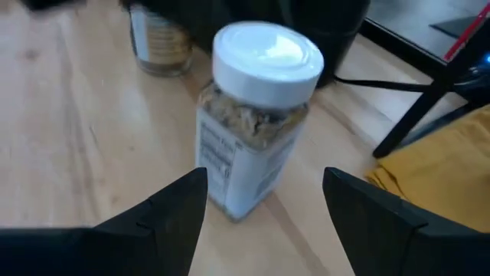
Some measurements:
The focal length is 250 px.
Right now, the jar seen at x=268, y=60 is 0.050 metres from the gripper tips.
